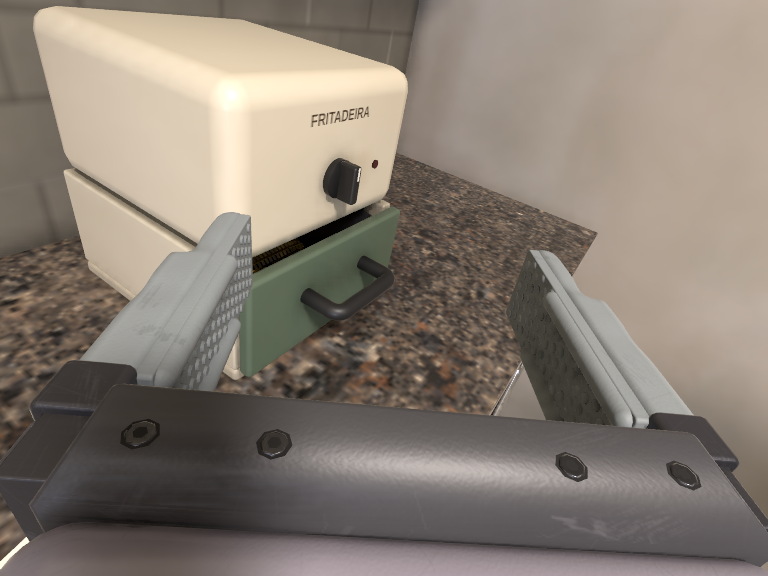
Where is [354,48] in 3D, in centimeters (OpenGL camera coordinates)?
(-6.5, 53.1, -94.9)

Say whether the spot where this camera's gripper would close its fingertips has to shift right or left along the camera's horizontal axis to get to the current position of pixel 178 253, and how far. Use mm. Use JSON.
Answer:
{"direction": "left", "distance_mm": 56}

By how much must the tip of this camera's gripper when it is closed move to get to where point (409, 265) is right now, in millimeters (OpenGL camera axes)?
(42, 31, -582)

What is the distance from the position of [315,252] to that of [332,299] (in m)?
0.089

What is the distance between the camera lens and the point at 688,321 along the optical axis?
1.021 meters

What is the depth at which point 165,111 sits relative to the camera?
1.091ft

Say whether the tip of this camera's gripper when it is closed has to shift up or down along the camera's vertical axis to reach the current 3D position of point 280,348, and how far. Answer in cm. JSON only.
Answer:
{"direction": "down", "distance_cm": 7.3}

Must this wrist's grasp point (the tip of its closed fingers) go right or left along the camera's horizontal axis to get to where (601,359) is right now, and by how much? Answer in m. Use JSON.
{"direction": "right", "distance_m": 0.051}

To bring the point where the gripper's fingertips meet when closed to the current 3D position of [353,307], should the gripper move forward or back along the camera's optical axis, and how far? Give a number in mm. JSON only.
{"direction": "forward", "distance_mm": 291}

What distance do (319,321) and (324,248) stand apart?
102mm

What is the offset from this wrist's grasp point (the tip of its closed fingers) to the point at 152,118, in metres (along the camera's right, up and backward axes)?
(-0.188, 0.129, -0.192)

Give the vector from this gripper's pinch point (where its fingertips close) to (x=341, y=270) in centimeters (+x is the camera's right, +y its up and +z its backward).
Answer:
(-5.1, 1.3, -34.3)

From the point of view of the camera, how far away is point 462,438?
2.54 inches

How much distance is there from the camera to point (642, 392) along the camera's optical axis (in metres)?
0.093

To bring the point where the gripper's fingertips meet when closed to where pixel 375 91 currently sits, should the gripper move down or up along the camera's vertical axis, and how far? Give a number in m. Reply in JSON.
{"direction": "up", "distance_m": 0.188}

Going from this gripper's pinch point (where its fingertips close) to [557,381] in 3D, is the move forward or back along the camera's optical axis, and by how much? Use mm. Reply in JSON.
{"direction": "back", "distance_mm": 34}

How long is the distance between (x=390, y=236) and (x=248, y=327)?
239 millimetres

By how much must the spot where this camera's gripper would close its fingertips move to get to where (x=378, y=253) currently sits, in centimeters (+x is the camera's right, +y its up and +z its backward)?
(-0.9, 3.7, -40.6)

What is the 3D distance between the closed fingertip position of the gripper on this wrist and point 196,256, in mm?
65

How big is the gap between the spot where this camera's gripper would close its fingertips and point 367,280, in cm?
41.6
